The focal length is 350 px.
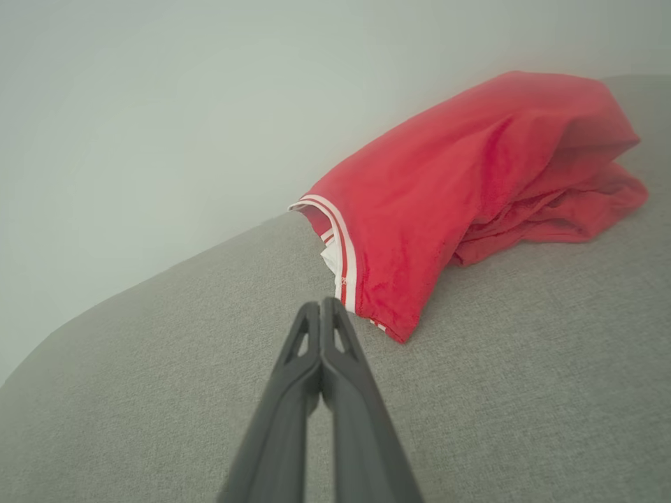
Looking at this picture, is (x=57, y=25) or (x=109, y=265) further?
(x=109, y=265)

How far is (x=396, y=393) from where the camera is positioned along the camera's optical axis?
0.687ft

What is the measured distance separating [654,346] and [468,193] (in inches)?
5.07

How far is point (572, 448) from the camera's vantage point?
0.160 meters

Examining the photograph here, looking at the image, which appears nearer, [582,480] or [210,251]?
[582,480]

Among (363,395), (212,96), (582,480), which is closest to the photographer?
(363,395)

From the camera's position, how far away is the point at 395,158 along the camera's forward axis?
292 millimetres

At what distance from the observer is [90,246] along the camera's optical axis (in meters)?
0.782

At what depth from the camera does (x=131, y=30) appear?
22.39 inches

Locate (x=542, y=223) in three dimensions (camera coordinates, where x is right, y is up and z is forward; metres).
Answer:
(0.145, 0.019, 0.254)

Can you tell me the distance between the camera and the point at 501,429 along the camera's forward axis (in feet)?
0.580

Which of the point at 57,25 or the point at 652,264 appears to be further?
the point at 57,25

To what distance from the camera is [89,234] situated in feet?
2.513

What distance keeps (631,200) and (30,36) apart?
0.844 metres

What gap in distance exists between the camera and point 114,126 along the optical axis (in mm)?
648

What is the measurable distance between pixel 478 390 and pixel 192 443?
20.5 cm

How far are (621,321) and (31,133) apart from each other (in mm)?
916

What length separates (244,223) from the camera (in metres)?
0.745

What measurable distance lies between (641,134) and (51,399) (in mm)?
686

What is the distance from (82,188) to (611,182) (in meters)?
0.861

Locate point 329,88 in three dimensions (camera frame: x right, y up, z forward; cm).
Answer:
(-1.2, 27.9, 61.6)

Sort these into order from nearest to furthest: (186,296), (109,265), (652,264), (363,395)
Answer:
1. (363,395)
2. (652,264)
3. (186,296)
4. (109,265)

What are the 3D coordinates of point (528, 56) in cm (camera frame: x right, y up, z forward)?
(30.7, 31.1, 58.5)
